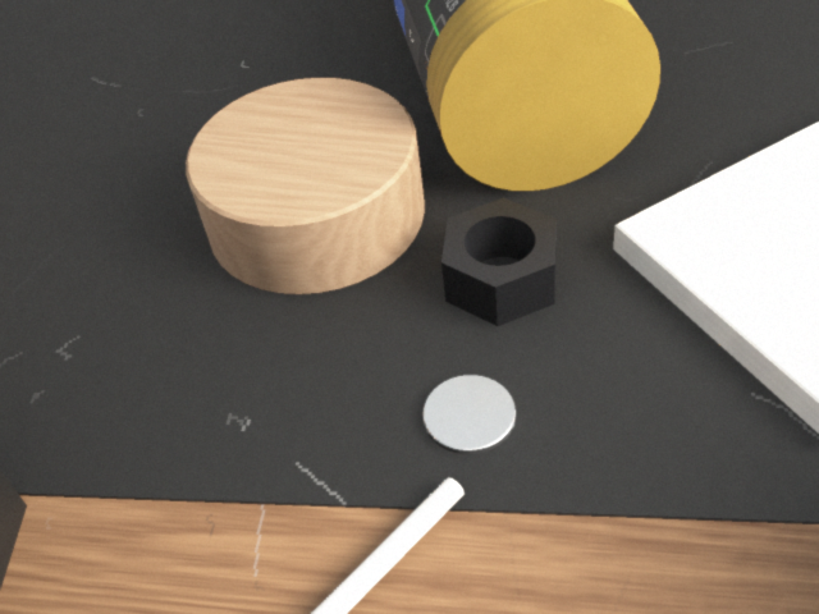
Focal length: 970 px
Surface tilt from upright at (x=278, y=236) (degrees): 0
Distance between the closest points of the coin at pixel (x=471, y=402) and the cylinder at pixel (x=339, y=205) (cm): 3.9
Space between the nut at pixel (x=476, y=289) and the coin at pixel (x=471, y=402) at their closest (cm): 1.6
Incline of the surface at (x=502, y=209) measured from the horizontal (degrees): 0
